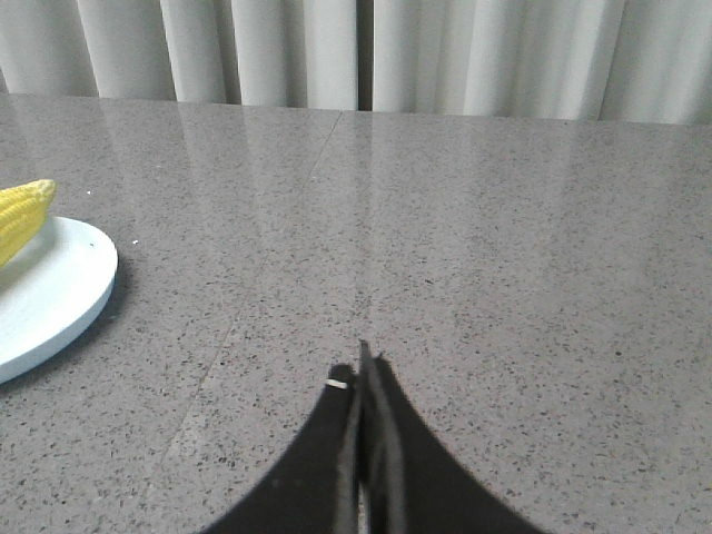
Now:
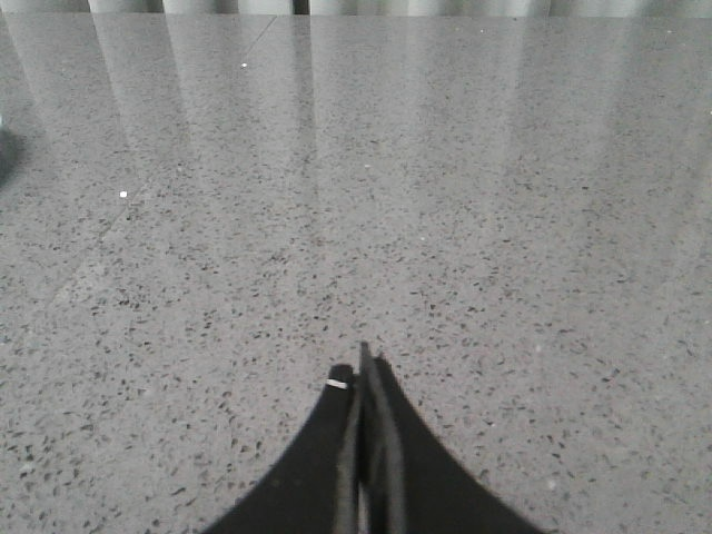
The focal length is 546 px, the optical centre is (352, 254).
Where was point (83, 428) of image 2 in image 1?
out of view
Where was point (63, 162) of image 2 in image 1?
[166, 294]
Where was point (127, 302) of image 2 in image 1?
[225, 459]
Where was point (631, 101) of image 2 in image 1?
[670, 244]
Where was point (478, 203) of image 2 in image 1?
[520, 365]
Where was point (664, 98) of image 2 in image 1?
[703, 240]
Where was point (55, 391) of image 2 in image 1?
out of view
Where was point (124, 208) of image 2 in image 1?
[217, 351]
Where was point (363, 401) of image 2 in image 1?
on the gripper
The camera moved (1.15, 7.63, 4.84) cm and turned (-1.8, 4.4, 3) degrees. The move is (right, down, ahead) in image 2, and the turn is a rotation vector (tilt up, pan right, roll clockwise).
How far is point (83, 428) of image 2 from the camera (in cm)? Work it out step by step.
Match in image 1: out of view, so can't triangulate
Estimated depth ≈ 16.8 cm
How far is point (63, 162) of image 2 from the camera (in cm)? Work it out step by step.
Match in image 1: (166, 294)
Lens distortion: small
Corrected for the turn = (166, 294) rotated by (1.8, -4.4, -3) degrees = (120, 289)
Parallax in y = 289 - 162 = 127 px
Pixels from centre = 289 - 254 = 35 px
Depth = (focal length · move down - pixels from centre · move ahead) / parallax = (546 · 7.63 - 35 · 4.84) / 127 = (4165.98 - 169.4) / 127 = 3996.58 / 127 = 31.5 cm
